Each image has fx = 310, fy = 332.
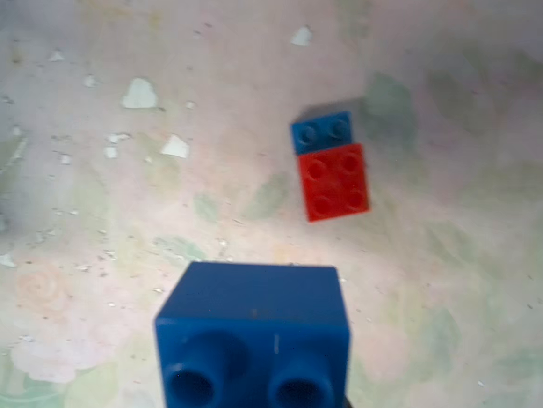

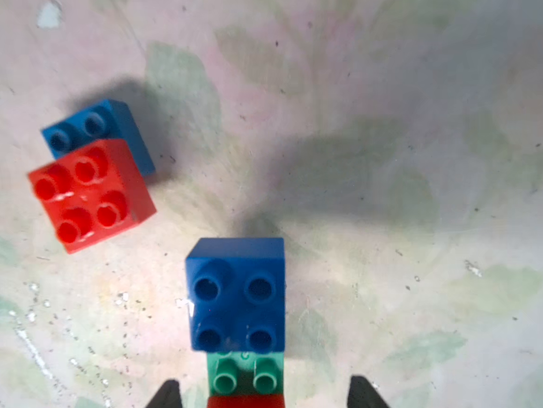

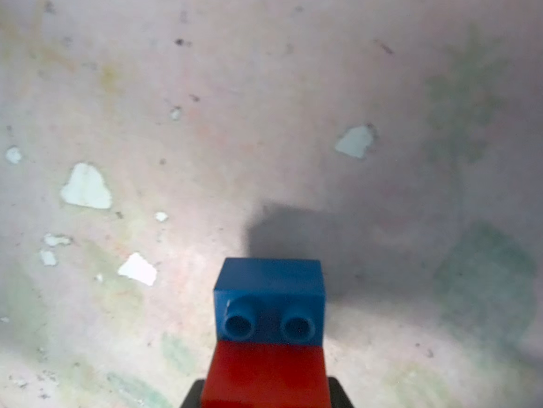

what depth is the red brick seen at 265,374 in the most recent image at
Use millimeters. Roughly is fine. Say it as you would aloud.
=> eighty-four millimetres
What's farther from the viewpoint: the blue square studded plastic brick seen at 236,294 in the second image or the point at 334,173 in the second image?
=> the point at 334,173 in the second image
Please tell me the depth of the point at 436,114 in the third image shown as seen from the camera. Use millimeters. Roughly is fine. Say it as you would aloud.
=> one hundred one millimetres
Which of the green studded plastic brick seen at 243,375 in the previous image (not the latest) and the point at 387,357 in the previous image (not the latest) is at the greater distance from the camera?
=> the point at 387,357 in the previous image (not the latest)
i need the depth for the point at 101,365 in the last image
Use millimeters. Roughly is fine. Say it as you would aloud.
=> one hundred forty-seven millimetres
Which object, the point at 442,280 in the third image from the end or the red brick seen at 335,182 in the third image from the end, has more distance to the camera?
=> the point at 442,280 in the third image from the end
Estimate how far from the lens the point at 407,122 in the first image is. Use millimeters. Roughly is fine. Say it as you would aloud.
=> one hundred ninety millimetres
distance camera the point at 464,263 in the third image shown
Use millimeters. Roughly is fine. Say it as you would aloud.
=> one hundred twelve millimetres
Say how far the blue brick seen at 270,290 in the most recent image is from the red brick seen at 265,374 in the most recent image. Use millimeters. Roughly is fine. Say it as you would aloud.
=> twenty-one millimetres
